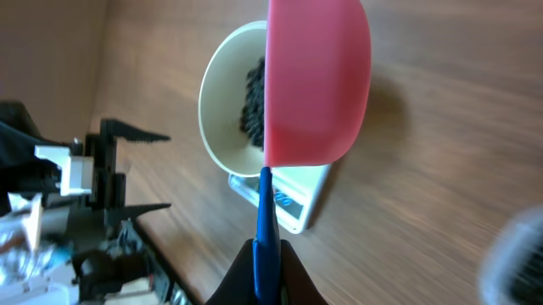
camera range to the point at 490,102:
25 cm.
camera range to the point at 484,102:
25 cm.
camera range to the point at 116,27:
78 cm.
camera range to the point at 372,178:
32 cm.
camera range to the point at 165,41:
61 cm.
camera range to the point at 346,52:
9 cm.
